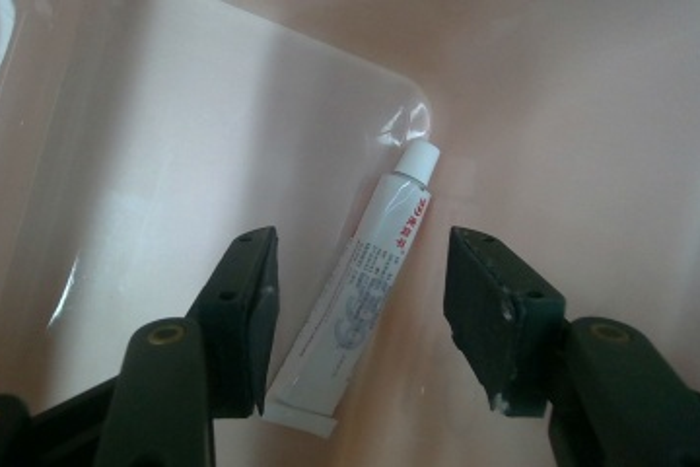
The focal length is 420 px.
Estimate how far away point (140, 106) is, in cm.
15.8
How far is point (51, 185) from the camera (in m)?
0.150
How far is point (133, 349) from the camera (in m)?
0.063
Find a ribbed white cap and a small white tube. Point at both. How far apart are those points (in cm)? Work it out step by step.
Ribbed white cap: at (419, 160), depth: about 17.6 cm
Small white tube: at (310, 384), depth: about 17.4 cm
Offset across the image: about 10.3 cm
Depth offset = 17.6 - 17.4 = 0.2 cm
Straight-line distance = sqrt(offset across the image^2 + depth offset^2) = sqrt(10.3^2 + 0.2^2) = 10.3 cm
